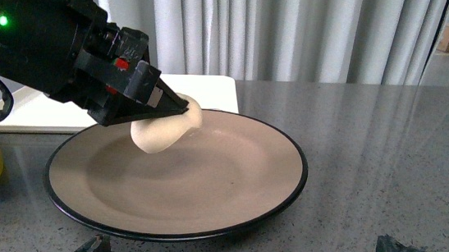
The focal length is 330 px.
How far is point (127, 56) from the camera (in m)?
0.202
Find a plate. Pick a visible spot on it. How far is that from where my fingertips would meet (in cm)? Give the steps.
Where the fingertips would meet: pixel (235, 244), depth ≈ 10.0 cm
Plate: pixel (235, 171), depth ≈ 31.6 cm
Forward = object depth - fingertip depth = 31.6 - 10.0 = 21.6 cm
Right of the fingertips ≈ 1.7 cm
Down from the fingertips ≈ -2.2 cm
Total distance = sqrt(forward^2 + right^2 + down^2) = sqrt(21.6^2 + 1.7^2 + (-2.2)^2) = 21.8 cm
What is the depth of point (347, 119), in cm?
50.2
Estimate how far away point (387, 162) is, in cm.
38.3
